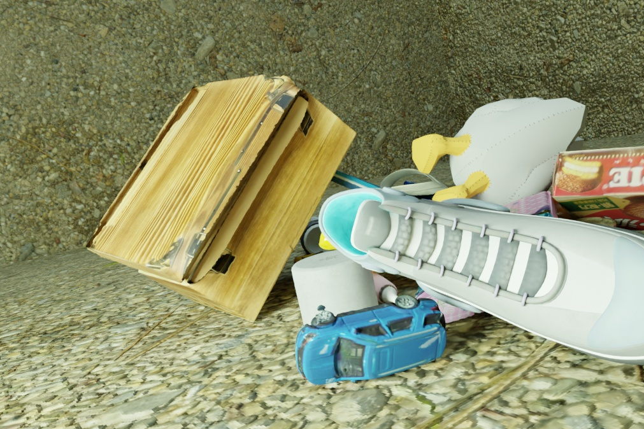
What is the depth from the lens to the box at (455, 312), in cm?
61.6
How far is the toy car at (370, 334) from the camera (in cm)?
44.2
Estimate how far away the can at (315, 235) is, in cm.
105.2
